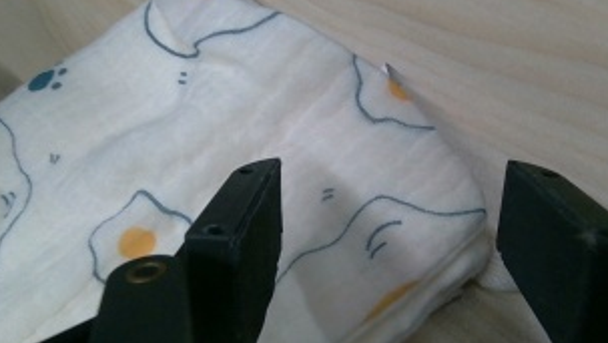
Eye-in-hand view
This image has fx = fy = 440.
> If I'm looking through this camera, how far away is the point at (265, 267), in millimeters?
approx. 81 mm
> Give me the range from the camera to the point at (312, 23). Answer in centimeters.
approx. 15.9 cm
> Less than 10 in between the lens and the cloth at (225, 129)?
yes
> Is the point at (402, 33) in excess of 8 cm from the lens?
yes
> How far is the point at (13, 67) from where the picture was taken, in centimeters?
approx. 19.1 cm
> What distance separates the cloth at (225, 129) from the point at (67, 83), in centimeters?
approx. 6.8 cm
